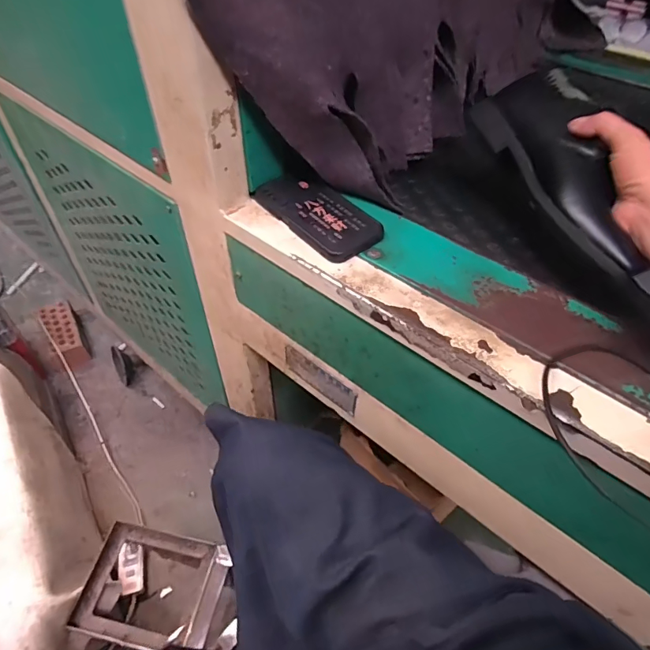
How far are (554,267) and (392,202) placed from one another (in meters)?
0.20

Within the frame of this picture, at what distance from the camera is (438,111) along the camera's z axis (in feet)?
2.15

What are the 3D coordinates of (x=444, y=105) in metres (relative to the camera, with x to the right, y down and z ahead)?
(0.172, -0.316, 0.646)

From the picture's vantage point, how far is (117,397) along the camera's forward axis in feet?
4.67

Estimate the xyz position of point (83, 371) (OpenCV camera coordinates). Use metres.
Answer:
(-0.776, 0.151, 1.441)

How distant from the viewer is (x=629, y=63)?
915 mm

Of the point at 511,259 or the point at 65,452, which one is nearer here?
the point at 511,259

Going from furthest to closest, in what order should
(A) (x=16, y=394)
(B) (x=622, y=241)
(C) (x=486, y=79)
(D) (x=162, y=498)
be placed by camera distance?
(D) (x=162, y=498) > (A) (x=16, y=394) > (C) (x=486, y=79) > (B) (x=622, y=241)

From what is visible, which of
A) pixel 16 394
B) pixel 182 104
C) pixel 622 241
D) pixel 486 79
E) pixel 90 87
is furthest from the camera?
pixel 16 394

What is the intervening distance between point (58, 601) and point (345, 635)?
2.044ft

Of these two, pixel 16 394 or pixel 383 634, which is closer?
pixel 383 634

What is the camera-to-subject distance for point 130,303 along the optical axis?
43.14 inches

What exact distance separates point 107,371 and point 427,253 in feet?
4.27

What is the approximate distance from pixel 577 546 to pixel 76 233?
1.11 meters

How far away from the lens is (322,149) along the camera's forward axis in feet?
1.68

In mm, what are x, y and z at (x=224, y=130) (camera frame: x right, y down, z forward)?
(-110, -213, 492)

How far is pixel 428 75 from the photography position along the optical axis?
2.006 feet

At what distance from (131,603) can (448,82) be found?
1.23m

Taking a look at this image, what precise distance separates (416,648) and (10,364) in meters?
1.17

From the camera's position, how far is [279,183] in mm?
571

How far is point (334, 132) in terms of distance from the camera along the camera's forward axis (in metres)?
0.50

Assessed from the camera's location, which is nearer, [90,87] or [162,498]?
[90,87]

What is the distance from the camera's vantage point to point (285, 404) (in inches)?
42.50
